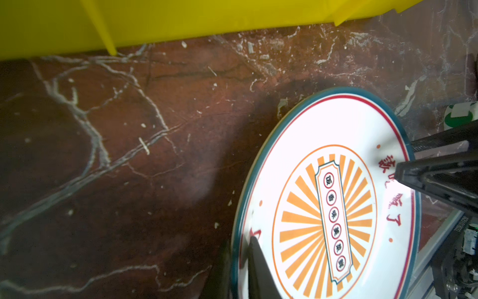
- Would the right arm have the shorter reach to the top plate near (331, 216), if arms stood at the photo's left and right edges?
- Yes.
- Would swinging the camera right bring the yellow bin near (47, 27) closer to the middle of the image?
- No.
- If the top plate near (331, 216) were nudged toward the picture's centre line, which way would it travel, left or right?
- Left.
